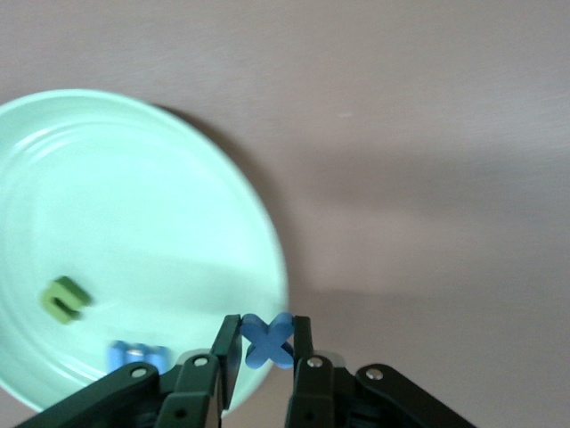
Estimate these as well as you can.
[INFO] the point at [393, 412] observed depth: 0.10 meters
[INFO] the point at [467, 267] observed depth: 0.19 meters
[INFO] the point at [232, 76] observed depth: 0.18 meters
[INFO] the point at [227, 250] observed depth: 0.19 meters
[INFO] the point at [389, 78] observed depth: 0.17 meters
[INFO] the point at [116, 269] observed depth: 0.21 meters
